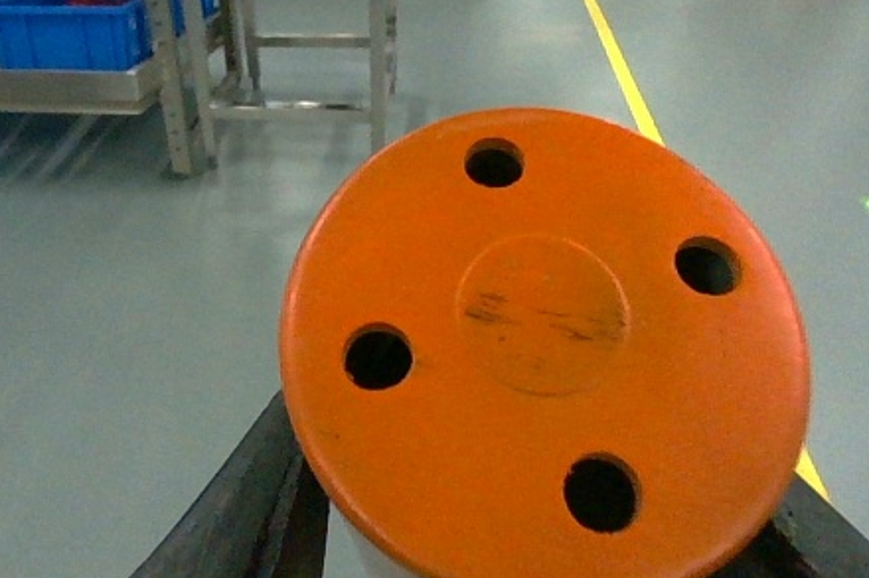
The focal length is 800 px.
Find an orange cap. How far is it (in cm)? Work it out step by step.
Location: (548, 350)
Opposite edges: (291, 277), (799, 446)
Span in pixels = sqrt((799 - 291)**2 + (446 - 277)**2) = 535 px
Actual span ~ 4.4 cm
Distance = focal length * actual span / span in pixels = 800 * 4.4 / 535 = 6.6 cm
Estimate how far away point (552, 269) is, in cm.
6.6
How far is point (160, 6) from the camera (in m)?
1.898
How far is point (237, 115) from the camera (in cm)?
211.8
